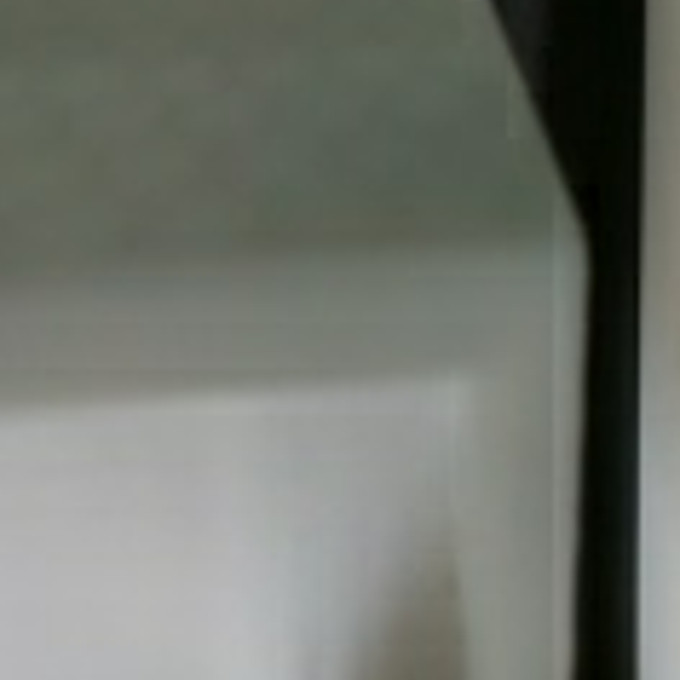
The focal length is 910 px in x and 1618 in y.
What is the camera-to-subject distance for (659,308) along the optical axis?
172 millimetres

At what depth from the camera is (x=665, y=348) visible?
0.559ft

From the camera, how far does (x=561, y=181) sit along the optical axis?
0.17 metres

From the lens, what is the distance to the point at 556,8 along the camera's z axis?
16.6 centimetres

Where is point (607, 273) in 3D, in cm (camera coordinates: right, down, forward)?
(5.4, -0.8, 17.8)

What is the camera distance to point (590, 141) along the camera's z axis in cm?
17.2

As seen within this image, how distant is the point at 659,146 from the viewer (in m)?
0.17

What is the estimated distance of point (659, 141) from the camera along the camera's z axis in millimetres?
168

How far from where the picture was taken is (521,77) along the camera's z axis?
0.553ft

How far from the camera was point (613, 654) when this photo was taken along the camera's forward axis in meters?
0.20

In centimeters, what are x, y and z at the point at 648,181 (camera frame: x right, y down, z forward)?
(6.0, -1.7, 17.3)

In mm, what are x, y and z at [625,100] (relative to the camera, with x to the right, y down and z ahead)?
(55, -26, 171)
